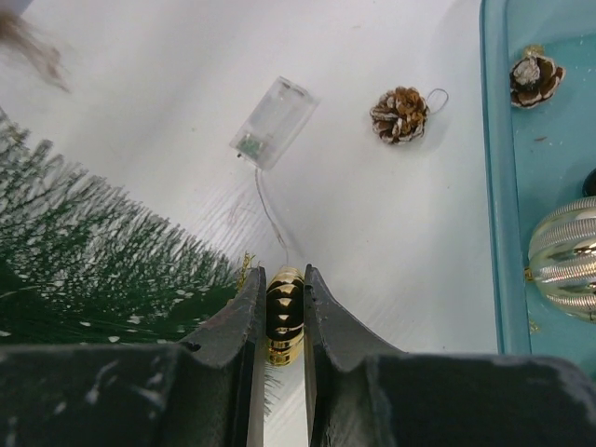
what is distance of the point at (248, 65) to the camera I'd estimate 0.347m.
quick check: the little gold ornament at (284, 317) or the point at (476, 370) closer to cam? Going with the point at (476, 370).
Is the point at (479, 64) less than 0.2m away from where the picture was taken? No.
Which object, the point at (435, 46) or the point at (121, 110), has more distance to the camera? The point at (121, 110), by depth.
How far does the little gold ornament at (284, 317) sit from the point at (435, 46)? 0.286m
